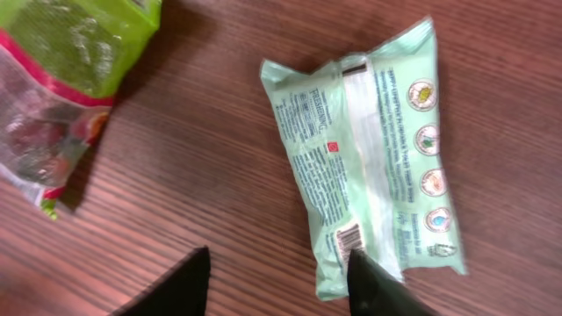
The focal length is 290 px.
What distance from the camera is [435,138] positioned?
0.389ft

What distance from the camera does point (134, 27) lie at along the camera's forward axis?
14.6 centimetres

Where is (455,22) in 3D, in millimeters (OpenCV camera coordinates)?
(88, -67, 140)

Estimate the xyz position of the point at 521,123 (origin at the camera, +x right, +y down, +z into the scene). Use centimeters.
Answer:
(12.2, -1.7, 14.2)

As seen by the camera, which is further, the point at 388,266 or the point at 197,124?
the point at 197,124

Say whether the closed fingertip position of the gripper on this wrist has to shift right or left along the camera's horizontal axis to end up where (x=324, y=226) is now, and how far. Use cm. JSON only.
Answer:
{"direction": "right", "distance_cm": 2.4}

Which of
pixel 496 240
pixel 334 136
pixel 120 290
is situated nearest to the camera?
pixel 334 136

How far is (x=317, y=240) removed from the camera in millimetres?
149

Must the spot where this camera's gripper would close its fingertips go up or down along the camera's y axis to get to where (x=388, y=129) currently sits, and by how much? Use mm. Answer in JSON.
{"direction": "up", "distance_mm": 47}

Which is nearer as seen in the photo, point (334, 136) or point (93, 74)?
point (334, 136)

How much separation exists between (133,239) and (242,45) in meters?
0.151

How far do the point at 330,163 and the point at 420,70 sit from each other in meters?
0.055

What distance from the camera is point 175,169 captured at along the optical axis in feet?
0.602

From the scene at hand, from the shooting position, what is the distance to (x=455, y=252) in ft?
0.433

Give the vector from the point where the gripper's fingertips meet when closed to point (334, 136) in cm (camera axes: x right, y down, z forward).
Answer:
(2.6, -4.5, 3.8)

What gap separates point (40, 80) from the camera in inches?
6.02

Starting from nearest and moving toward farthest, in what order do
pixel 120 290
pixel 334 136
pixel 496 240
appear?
pixel 334 136
pixel 496 240
pixel 120 290

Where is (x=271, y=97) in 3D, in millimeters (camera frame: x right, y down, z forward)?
(-3, -29, 137)

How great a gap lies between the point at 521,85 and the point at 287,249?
0.152 meters

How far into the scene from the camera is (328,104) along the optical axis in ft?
0.415

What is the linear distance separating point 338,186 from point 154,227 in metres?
0.131

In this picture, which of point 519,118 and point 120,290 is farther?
point 120,290

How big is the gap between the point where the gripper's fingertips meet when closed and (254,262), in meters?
0.096

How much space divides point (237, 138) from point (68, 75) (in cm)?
9.6

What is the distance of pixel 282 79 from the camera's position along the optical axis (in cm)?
13.9

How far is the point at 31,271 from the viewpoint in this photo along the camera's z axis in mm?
224

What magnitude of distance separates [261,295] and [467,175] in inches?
5.64
